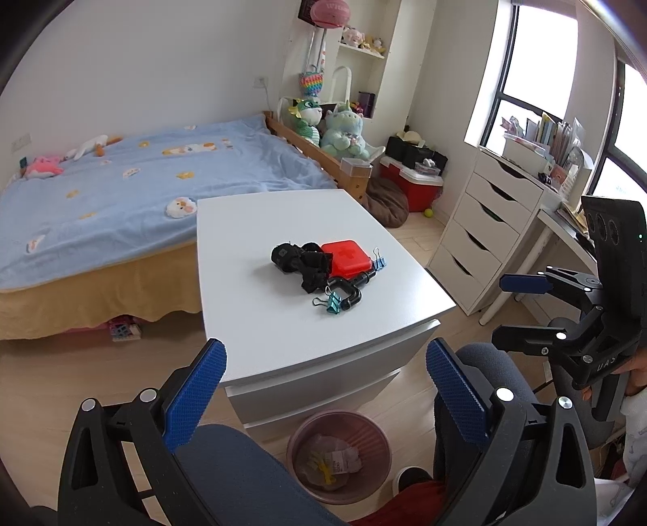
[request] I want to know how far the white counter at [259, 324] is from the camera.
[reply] 10.6 inches, roughly.
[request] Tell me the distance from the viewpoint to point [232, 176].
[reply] Its depth is about 28.3 inches.
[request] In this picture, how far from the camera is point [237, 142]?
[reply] The depth is 41.4 inches.
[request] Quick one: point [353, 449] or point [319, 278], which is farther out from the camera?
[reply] That would be point [353, 449].
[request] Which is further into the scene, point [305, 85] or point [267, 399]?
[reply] Point [305, 85] is farther.
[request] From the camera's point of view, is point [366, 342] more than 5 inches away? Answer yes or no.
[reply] Yes
